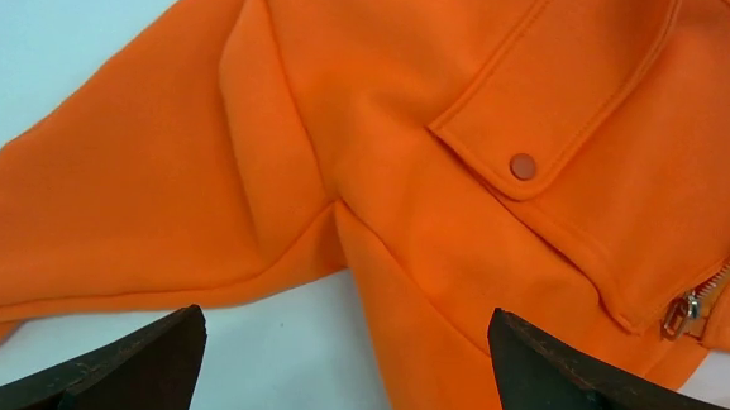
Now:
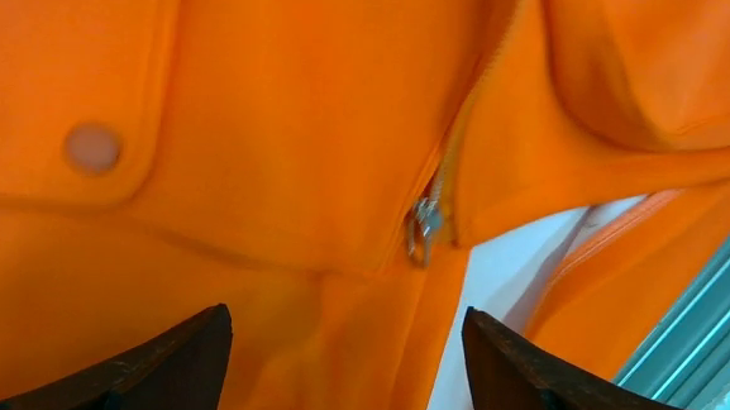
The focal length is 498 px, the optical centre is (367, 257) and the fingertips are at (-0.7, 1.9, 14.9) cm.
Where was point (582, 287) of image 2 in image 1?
out of view
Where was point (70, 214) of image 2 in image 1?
[492, 192]
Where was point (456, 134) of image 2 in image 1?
out of view
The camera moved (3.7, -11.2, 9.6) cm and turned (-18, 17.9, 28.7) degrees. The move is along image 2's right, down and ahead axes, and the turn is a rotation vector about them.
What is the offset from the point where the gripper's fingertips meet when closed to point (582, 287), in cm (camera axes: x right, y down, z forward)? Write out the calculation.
In image 1: out of view, so can't triangulate
Estimated depth ≈ 22.0 cm
Right of the camera = (x - centre x) × depth / focal length = (582 - 367) × 22.0 / 498 = 9.5 cm
Down from the camera = (y - centre y) × depth / focal length = (287 - 257) × 22.0 / 498 = 1.3 cm
From the fingertips = (right, down, depth) - fingertips = (9.5, 1.3, 22.0) - (-0.7, 1.9, 14.9) = (10.2, -0.6, 7.1) cm
Would closing now pinch that exact spot? no
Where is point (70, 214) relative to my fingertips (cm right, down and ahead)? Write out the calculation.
In image 1: (492, 192)
Lens distortion: small
Without the rotation = (492, 192) rotated by (18, -17.9, -28.7) degrees = (252, 10)
Disparity in y = 10 - 214 = -204 px
Pixels from centre = 10 - 257 = -247 px
Depth = (focal length × move down - pixels from centre × move ahead) / disparity = (498 × (-11.2) - (-247) × 9.6) / (-204) = (-5577.6 - (-2371.2)) / (-204) = -3206.4 / (-204) = 15.7 cm
Right of the camera = (x - centre x) × depth / focal length = (70 - 367) × 15.7 / 498 = -9.4 cm
Down from the camera = (y - centre y) × depth / focal length = (214 - 257) × 15.7 / 498 = -1.4 cm
From the fingertips = (right, down, depth) - fingertips = (-9.4, -1.4, 15.7) - (-0.7, 1.9, 14.9) = (-8.7, -3.3, 0.8) cm
Would closing now pinch that exact spot? no
